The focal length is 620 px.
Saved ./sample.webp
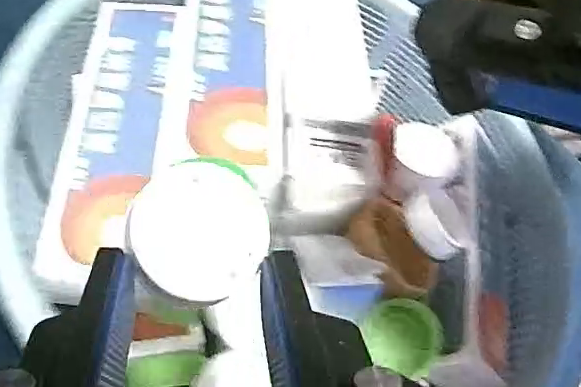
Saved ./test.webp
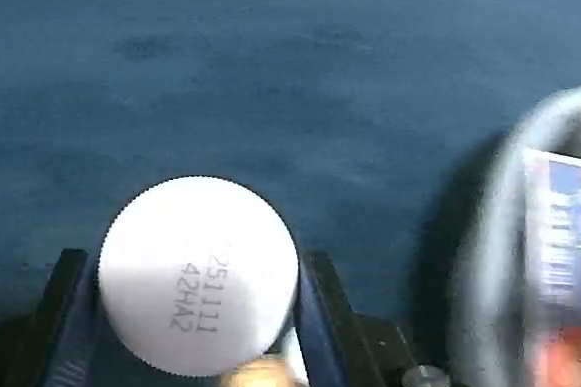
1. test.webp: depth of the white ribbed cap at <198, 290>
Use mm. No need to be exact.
103 mm
